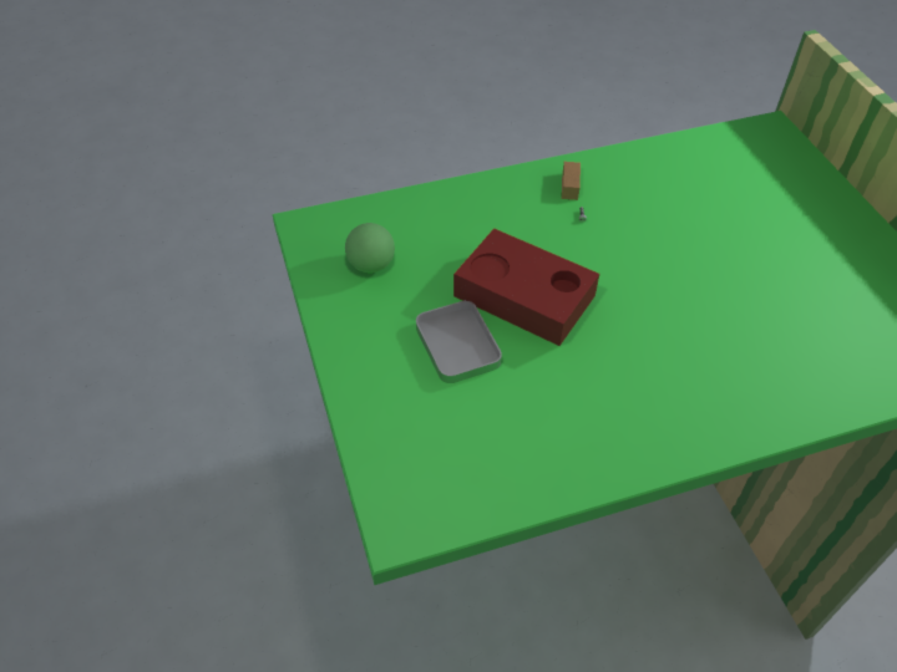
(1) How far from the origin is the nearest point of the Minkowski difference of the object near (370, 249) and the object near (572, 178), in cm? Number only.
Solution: 27.2
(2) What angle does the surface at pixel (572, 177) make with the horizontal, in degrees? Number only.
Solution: 0
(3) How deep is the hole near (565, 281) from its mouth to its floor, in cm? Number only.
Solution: 1.8
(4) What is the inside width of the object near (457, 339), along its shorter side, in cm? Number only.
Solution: 7.7
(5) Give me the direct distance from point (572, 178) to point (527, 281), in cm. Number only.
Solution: 24.2
